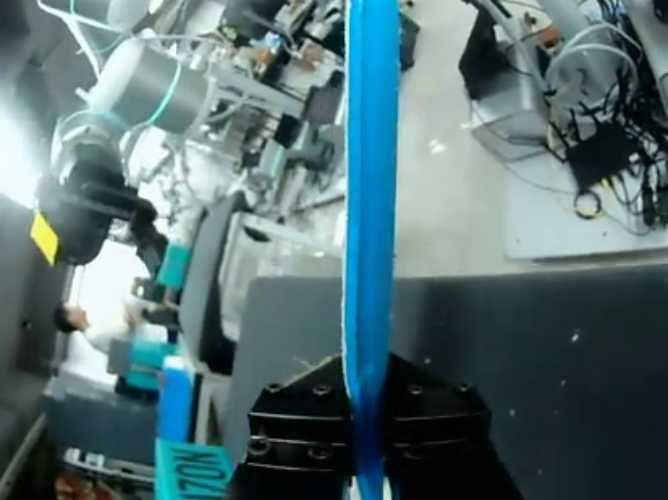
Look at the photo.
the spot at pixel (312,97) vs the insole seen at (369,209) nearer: the insole seen at (369,209)
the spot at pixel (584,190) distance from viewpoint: 73.8 cm
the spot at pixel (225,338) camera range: 130.3 cm
